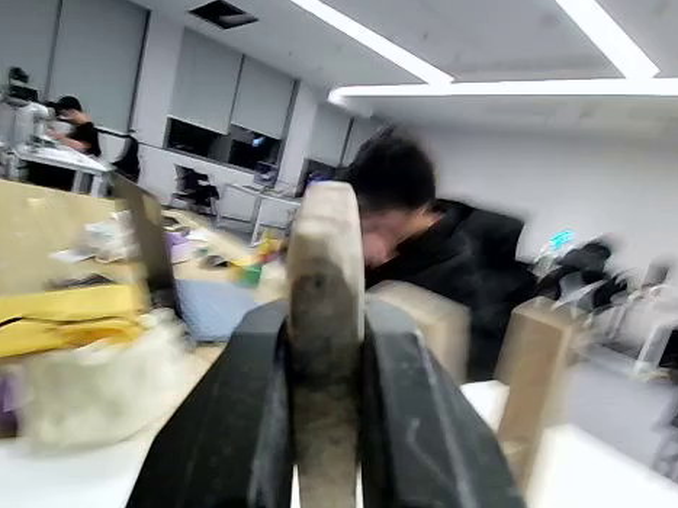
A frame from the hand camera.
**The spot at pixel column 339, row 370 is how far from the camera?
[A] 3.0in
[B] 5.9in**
[A]

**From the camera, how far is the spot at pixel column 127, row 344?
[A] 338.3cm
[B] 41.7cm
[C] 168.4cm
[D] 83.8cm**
[B]

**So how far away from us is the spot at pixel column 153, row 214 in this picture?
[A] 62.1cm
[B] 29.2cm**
[A]

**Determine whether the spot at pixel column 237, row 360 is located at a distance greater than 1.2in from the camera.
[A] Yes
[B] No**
[A]

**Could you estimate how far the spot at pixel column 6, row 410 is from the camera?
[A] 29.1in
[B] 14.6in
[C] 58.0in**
[B]

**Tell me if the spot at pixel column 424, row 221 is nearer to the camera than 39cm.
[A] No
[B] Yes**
[A]

